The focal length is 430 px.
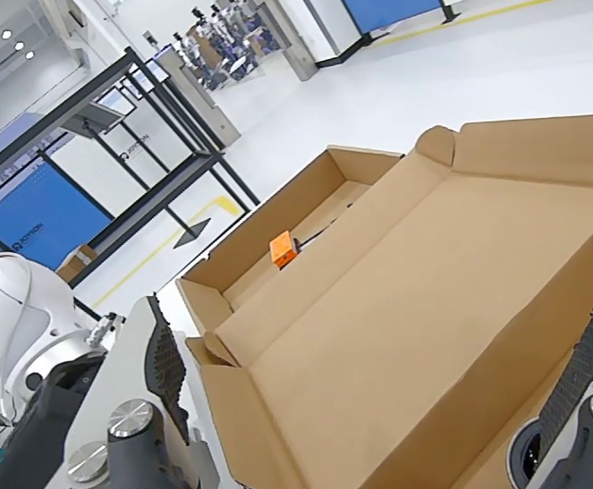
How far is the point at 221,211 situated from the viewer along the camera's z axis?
300.0cm

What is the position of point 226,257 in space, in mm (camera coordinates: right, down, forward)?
(-108, 20, 683)

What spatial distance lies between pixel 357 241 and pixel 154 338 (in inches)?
14.41

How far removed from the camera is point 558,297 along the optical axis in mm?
256

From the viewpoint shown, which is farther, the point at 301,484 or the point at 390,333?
the point at 390,333

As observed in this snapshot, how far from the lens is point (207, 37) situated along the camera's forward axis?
5060 mm

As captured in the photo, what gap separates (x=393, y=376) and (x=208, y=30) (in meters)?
5.494

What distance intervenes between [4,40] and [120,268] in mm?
3548

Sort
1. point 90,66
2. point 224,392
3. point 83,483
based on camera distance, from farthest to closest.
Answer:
point 90,66 → point 224,392 → point 83,483

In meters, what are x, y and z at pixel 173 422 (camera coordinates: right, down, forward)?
(-0.025, 0.036, 0.092)

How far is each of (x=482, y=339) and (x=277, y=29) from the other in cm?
414.3

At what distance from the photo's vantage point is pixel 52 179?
366.8cm

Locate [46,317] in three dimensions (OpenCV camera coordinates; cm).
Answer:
(-21.5, 6.4, 41.3)

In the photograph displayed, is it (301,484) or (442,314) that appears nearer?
(301,484)

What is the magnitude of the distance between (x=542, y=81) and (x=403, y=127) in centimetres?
80.8

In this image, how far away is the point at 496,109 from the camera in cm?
194.2

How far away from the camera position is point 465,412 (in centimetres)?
25.1

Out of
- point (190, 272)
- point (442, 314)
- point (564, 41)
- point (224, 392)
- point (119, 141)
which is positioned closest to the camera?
point (442, 314)

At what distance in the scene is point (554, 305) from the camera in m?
0.256

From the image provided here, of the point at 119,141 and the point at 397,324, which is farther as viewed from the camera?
the point at 119,141

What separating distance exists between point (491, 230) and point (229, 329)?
287 millimetres

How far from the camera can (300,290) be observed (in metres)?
0.460

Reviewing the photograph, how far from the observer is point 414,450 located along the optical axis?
24.6cm
